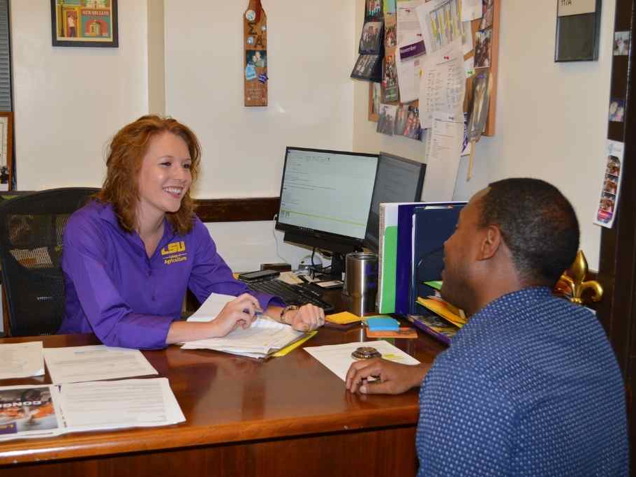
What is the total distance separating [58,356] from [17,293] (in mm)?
621

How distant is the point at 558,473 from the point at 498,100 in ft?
4.77

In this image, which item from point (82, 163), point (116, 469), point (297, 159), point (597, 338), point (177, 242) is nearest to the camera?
point (597, 338)

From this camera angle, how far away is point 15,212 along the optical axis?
2371 millimetres

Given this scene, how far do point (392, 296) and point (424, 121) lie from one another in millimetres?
777

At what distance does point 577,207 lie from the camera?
2.03 m

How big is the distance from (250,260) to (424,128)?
1198mm

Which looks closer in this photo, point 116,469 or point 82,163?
point 116,469

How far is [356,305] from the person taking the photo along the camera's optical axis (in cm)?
235

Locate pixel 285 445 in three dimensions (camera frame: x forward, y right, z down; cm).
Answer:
(176, -8, 47)

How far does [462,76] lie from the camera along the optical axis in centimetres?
251

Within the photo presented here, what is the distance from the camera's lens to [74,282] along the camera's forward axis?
6.69 ft

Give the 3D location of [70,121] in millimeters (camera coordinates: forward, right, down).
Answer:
(3680, -1183, -558)

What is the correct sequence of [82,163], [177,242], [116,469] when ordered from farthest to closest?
[82,163]
[177,242]
[116,469]

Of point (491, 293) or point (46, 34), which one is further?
point (46, 34)

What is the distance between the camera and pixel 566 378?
117 centimetres

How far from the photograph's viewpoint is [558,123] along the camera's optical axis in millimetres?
2091

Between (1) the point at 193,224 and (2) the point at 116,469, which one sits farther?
(1) the point at 193,224

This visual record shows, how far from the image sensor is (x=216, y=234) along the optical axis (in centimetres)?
355

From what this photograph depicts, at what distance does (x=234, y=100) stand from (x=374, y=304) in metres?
1.48

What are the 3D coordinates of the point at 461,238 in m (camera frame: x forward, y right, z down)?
(1.35, 0.25, 0.00)

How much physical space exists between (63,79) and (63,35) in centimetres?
20

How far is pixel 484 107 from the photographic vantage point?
2.38 metres
